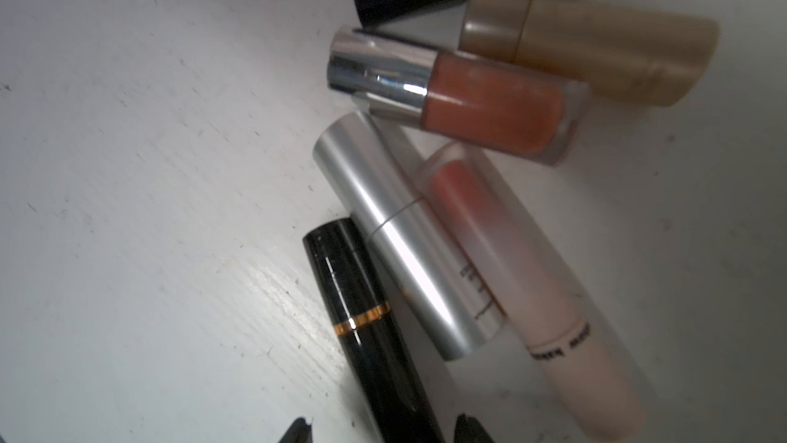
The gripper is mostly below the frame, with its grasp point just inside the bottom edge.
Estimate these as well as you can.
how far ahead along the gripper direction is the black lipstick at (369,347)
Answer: 1.3 cm
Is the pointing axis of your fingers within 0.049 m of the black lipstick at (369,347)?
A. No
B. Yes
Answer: B.
